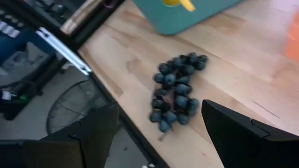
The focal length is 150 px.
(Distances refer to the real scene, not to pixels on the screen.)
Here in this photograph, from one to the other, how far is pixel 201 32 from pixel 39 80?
1.490ft

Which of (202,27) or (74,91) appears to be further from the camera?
(74,91)

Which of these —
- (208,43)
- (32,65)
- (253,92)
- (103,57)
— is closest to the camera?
(253,92)

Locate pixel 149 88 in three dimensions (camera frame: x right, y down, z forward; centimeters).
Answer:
(0.1, 1.0, 29.6)

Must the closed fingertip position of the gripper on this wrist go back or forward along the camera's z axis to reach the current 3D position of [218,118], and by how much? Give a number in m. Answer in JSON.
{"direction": "back", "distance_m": 0.023}

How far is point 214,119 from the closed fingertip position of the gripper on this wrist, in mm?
35

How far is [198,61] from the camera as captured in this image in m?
0.250

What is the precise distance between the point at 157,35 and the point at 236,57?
6.72 inches

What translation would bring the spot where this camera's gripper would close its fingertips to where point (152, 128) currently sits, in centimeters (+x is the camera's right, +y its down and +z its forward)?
(-0.5, 5.9, 15.1)

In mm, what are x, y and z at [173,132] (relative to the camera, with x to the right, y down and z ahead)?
(40, 79, 243)

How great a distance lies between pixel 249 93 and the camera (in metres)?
0.221

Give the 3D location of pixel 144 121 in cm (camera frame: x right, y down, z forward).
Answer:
(-0.7, 6.9, 27.2)

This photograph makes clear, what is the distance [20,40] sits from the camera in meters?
1.497

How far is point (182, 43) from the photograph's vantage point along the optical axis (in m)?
0.306

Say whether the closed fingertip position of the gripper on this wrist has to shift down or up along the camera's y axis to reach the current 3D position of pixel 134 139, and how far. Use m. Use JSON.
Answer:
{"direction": "down", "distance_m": 0.080}

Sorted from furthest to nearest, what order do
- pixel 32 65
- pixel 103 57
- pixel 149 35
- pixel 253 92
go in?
pixel 32 65 > pixel 103 57 > pixel 149 35 > pixel 253 92

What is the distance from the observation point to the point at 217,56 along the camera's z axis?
10.43 inches

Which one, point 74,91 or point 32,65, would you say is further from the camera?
point 32,65

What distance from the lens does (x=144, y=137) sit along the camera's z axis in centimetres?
25.9

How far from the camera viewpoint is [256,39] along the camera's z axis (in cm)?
24.8

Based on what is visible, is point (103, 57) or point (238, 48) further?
point (103, 57)

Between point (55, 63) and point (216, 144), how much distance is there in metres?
0.479

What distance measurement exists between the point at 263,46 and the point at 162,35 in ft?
0.614

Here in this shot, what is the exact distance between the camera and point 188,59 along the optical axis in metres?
0.242

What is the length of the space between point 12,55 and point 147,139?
77.43 inches

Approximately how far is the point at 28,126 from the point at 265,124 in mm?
2289

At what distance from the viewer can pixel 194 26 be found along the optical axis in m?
0.312
